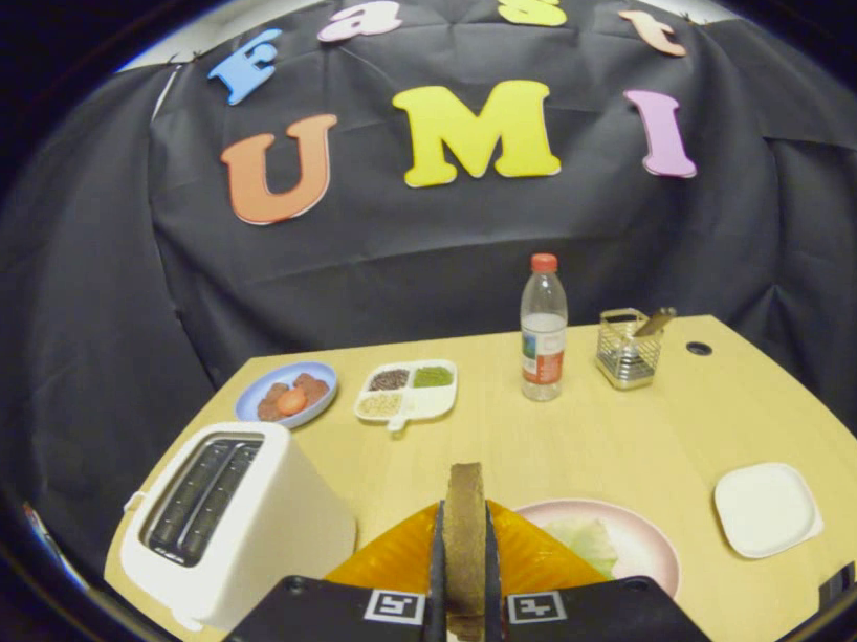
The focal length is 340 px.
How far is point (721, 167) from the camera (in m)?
0.589
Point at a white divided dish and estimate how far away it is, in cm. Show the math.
Location: (408, 391)
Opposite edges: (356, 400), (456, 392)
Size in pixels = √((456 − 356)² + (400 − 392)²) = 100 px
True size ≈ 16.1 cm
Depth = focal length × true size ÷ size in pixels = 340 × 16.1 ÷ 100 = 54.7 cm
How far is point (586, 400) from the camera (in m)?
0.490
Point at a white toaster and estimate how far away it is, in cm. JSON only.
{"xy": [248, 521], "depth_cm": 14.4}
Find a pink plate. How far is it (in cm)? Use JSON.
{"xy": [652, 563], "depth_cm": 21.4}
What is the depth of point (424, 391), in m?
0.522
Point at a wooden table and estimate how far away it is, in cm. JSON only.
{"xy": [593, 442], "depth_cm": 40.5}
